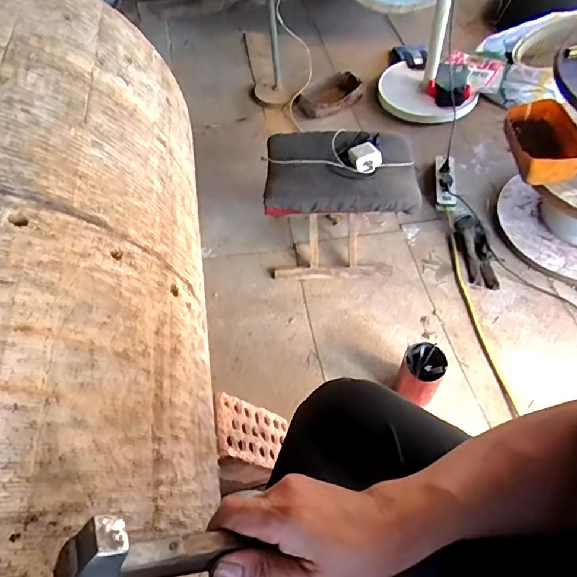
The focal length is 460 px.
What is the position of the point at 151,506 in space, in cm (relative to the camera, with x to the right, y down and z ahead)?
(-11.2, 17.7, 37.3)

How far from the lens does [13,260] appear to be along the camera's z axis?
0.390 m

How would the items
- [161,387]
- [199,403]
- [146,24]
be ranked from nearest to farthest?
[161,387] → [199,403] → [146,24]

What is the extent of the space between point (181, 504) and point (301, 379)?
58.6 centimetres

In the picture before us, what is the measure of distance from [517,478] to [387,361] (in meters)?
0.679

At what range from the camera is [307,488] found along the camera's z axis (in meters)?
0.326

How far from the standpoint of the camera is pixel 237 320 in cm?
106.4

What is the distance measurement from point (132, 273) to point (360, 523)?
12.66 inches

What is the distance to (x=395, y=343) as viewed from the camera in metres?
1.040

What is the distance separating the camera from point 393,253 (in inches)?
47.02

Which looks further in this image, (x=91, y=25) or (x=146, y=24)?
(x=146, y=24)

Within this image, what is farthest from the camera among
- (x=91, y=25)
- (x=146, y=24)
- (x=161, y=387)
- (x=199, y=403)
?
(x=146, y=24)

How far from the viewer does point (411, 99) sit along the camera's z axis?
55.76 inches

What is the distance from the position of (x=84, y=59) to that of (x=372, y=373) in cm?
77.7

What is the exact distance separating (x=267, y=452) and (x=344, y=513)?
510 millimetres

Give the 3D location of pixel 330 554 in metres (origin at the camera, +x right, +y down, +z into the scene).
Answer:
(0.027, 0.174, 0.301)

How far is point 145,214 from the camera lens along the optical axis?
1.801 ft

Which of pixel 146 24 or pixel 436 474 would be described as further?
pixel 146 24

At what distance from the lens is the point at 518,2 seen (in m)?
1.508

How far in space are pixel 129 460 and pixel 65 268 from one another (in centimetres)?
18.0

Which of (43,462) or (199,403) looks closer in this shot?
(43,462)

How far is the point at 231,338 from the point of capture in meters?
1.060

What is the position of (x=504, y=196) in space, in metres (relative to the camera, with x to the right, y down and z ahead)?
(0.573, -0.243, 1.218)
